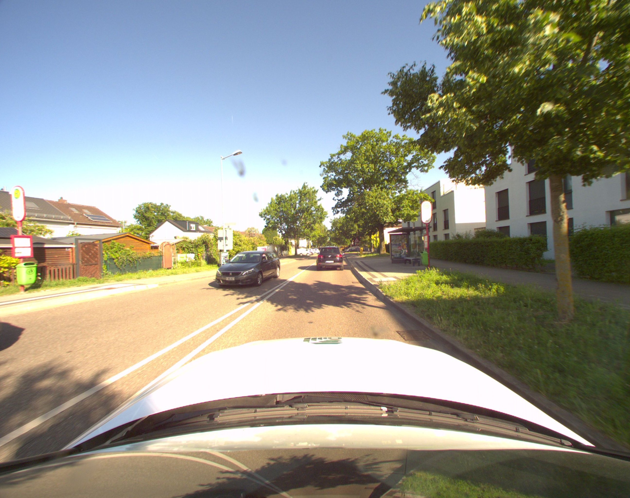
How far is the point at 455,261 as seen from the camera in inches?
624

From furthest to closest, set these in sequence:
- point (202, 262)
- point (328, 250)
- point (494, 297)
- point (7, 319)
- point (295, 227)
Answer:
1. point (295, 227)
2. point (202, 262)
3. point (328, 250)
4. point (494, 297)
5. point (7, 319)

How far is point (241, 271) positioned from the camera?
9554 millimetres

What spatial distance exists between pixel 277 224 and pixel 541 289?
3727cm

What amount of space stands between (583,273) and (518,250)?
9.31ft

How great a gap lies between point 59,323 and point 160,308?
180 centimetres

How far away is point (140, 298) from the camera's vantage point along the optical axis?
296 inches

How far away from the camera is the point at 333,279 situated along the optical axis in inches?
454

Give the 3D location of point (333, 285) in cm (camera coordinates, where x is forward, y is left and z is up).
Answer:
(985, -57, -156)

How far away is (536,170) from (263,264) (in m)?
9.34

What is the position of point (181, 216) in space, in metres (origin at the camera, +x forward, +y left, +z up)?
(72.67, 42.46, 9.57)

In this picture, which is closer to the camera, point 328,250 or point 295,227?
point 328,250

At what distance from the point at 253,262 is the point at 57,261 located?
8779 millimetres

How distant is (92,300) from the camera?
7219 mm

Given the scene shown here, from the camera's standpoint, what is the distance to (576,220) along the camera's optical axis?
43.4 ft

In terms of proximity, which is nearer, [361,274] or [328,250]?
[361,274]

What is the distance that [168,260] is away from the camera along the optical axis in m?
16.9

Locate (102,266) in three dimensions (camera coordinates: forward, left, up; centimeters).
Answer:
(1205, 1111, -95)

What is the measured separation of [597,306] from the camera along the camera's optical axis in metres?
4.15

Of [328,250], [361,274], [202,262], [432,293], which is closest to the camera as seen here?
[432,293]

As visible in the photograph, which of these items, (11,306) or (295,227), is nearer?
(11,306)

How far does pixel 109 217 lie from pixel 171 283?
31.5 meters

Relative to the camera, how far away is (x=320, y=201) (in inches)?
1671
